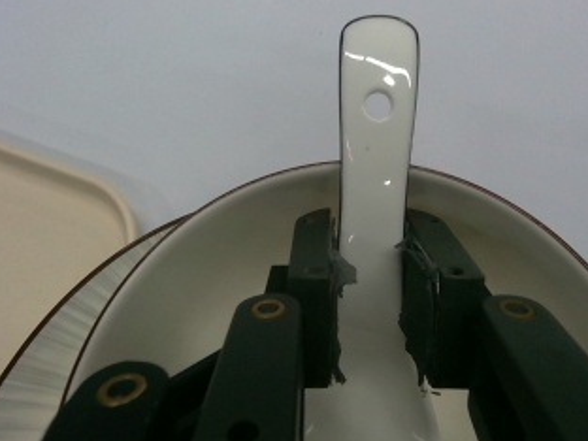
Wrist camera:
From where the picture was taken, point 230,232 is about 99 mm away.
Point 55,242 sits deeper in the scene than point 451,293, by 104 mm.
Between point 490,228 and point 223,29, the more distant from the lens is point 223,29.
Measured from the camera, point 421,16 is 205 mm away.
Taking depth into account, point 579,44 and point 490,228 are 165 mm apart.
